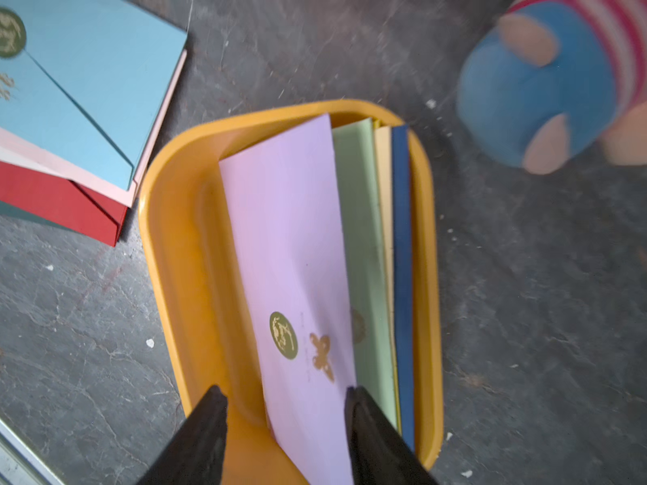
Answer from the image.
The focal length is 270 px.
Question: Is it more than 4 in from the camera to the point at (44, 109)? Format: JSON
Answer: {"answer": true}

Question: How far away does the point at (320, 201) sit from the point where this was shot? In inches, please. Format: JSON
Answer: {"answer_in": 4.7}

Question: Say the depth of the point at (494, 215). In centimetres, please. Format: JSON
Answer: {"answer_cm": 23.7}

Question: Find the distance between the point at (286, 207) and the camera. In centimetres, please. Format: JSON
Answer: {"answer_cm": 13.7}

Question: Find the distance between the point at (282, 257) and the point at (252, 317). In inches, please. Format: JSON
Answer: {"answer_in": 3.1}

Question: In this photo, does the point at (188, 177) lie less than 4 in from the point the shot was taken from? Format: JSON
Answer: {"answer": false}

